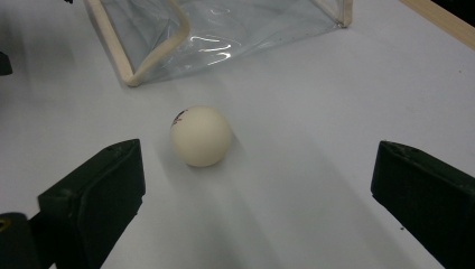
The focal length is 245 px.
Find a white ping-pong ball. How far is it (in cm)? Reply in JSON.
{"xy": [200, 136], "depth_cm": 14.3}
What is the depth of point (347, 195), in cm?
16.6
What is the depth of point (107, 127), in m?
0.18
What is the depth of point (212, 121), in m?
0.15
